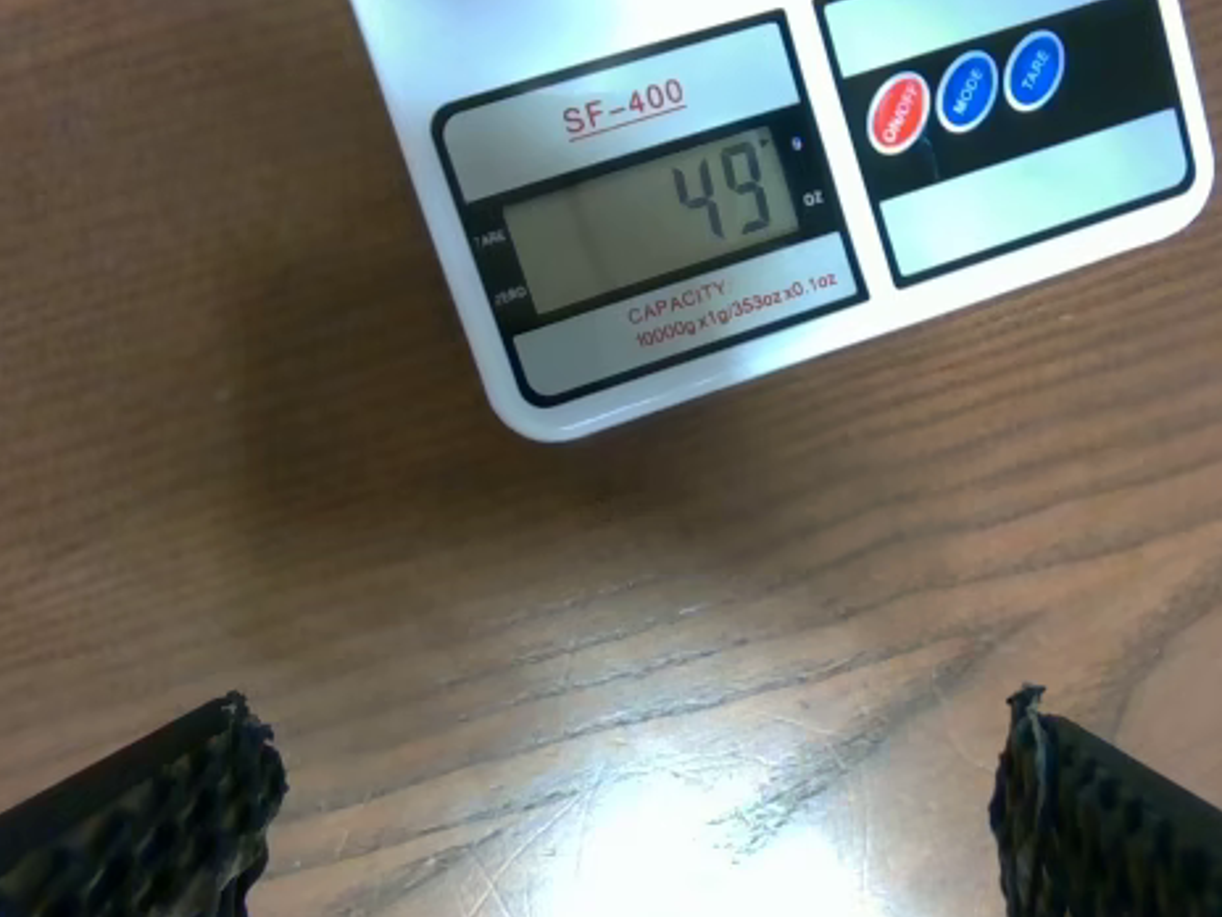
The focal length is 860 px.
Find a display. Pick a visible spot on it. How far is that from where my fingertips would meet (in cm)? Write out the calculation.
Where the fingertips would meet: pixel (634, 763), depth ≈ 9.5 cm
Display: pixel (699, 204), depth ≈ 15.4 cm
Forward = object depth - fingertip depth = 15.4 - 9.5 = 5.9 cm
Right of the fingertips ≈ 1.1 cm
Down from the fingertips ≈ -8.0 cm
Distance = √(forward² + right² + down²) = √(5.9² + 1.1² + (-8.0)²) = 10.0 cm
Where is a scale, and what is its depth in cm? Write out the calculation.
Position in the image: (738, 172)
Edges: (425, 212), (1196, 212)
Size in the image = 1196 - 425 = 771 px
Actual size ≈ 15.0 cm
Depth = focal length · actual size / size in the image = 860 · 15.0 / 771 = 16.7 cm
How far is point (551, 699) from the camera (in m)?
0.17
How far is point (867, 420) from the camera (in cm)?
17.5
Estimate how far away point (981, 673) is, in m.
0.17
